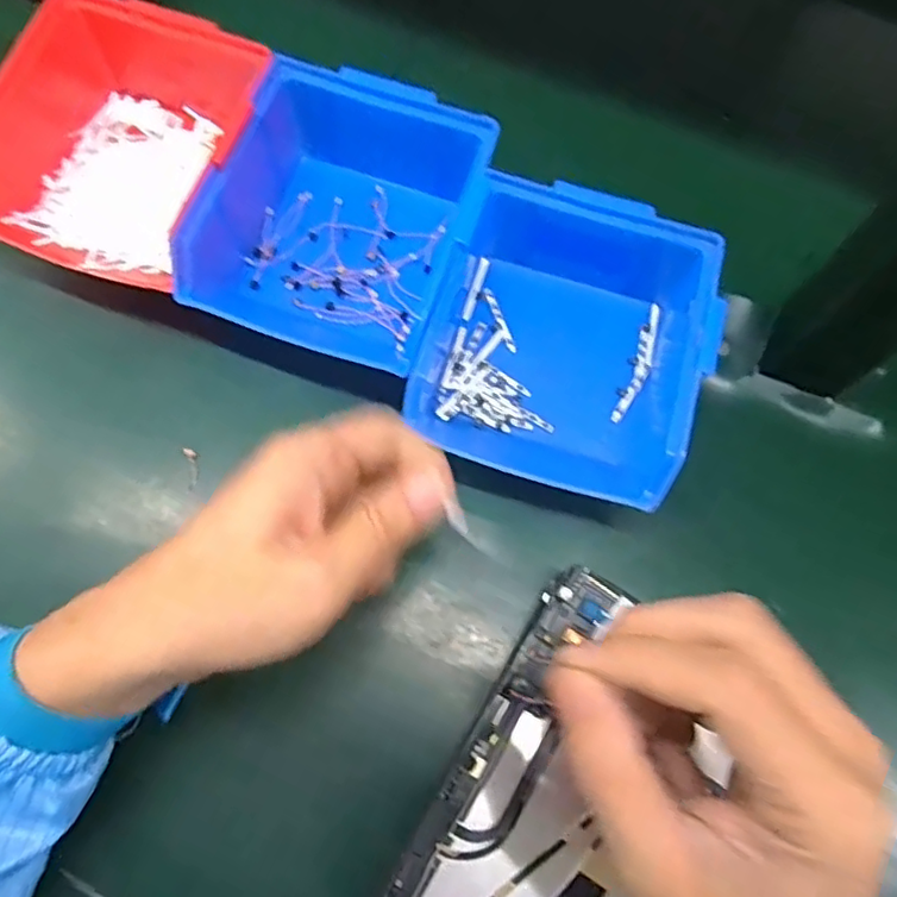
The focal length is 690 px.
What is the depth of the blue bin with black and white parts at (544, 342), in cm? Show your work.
Endpoints: (627, 201), (532, 482)
True span ≈ 14.8 cm
Span in pixels = √((627 - 532)² + (482 - 201)²) = 297 px
Distance from the camera = focal length · true span / span in pixels = 690 · 14.8 / 297 = 34.4 cm
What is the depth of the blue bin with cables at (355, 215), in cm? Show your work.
Endpoints: (378, 78), (279, 339)
True span ≈ 14.5 cm
Span in pixels = √((378 - 279)² + (339 - 78)²) = 279 px
Distance from the camera = focal length · true span / span in pixels = 690 · 14.5 / 279 = 35.9 cm
